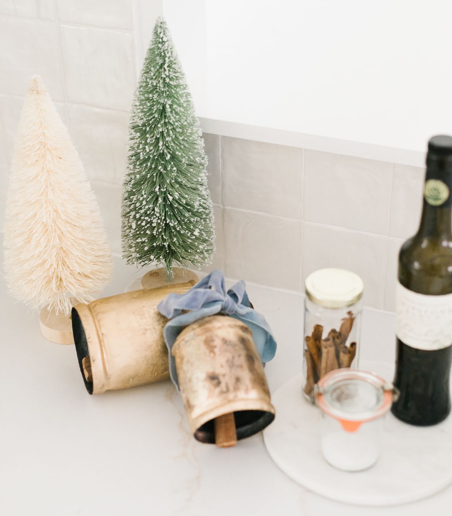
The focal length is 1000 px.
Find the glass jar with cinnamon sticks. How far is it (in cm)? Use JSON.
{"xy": [331, 324], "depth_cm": 105.5}
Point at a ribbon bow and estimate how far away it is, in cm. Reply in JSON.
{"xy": [211, 305], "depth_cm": 104.0}
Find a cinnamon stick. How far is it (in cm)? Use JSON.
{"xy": [309, 373], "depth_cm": 106.3}
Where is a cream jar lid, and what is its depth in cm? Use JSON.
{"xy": [333, 288], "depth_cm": 99.7}
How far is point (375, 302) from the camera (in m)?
1.25
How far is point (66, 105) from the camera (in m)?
1.31
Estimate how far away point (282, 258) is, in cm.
128.8
